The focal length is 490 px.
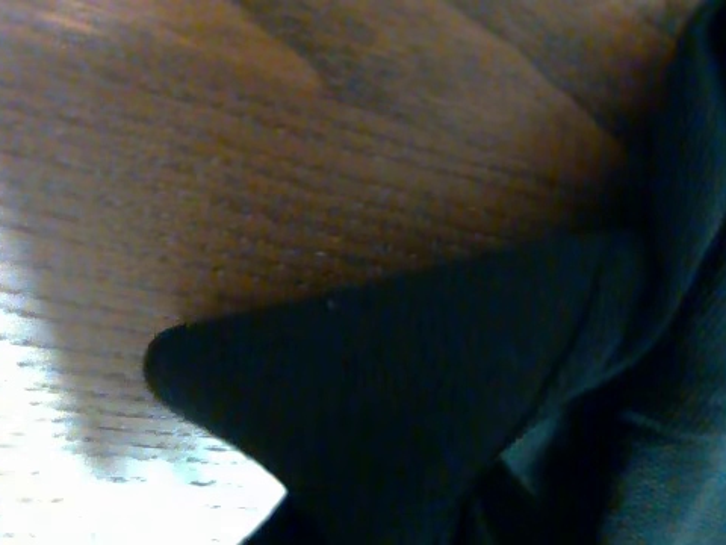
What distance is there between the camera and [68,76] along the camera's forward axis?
6.7 centimetres

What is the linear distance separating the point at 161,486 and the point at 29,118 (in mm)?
67

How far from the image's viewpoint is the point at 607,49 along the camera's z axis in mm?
80

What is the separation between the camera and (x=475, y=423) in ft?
0.26

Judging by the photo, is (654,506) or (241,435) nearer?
(241,435)

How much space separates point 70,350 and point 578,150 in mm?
93

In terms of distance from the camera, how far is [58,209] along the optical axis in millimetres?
74

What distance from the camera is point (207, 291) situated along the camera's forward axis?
0.271 ft

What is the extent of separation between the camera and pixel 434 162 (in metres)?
0.08

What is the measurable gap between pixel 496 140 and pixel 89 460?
0.300 ft

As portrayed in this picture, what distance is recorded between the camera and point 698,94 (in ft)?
0.25

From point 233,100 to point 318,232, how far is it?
0.078 ft

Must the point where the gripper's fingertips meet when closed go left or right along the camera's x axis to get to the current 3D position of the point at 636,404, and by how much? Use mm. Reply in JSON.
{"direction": "right", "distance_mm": 53}

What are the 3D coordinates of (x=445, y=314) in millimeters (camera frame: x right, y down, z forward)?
(14, 7, 81)

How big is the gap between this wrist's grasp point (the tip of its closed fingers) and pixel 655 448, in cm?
6.3

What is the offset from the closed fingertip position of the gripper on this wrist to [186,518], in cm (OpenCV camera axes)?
(-4.0, 1.5, 0.3)

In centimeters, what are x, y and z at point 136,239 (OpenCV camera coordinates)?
(-3.4, -0.5, 7.7)

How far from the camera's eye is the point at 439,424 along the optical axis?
0.254 ft

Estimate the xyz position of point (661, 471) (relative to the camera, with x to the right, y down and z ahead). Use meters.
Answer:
(0.070, 0.047, 0.110)

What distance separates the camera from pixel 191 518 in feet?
0.32

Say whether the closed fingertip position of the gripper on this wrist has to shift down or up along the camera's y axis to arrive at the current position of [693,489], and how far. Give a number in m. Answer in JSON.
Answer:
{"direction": "down", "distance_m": 0.021}

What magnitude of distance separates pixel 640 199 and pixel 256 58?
73 mm

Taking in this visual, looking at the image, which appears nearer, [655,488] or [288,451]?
[288,451]
